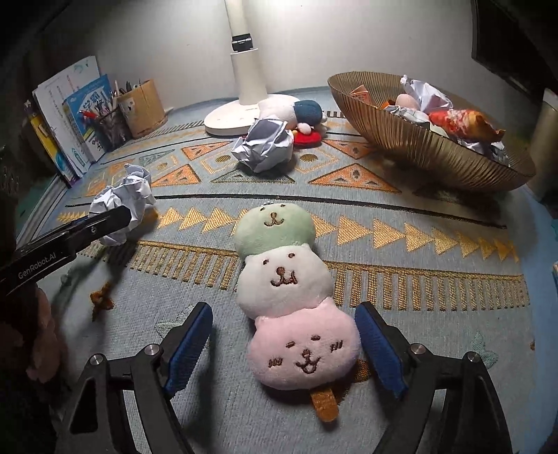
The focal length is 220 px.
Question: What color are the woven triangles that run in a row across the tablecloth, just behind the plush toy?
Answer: The row of triangles is golden yellow.

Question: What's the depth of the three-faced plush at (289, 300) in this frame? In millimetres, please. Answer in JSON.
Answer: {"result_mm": 99}

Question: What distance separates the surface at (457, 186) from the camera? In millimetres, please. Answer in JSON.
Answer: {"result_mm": 140}

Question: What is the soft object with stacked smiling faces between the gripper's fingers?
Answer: It is a plush toy shaped like three round faces on a stick.

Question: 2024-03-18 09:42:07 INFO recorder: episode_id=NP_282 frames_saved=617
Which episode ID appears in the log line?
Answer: The episode ID in the log line is NP_282.

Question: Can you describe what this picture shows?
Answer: A gripper reaches toward a plush toy on a patterned cloth, with crumpled paper, a bowl of assorted items, and pen holders around it.

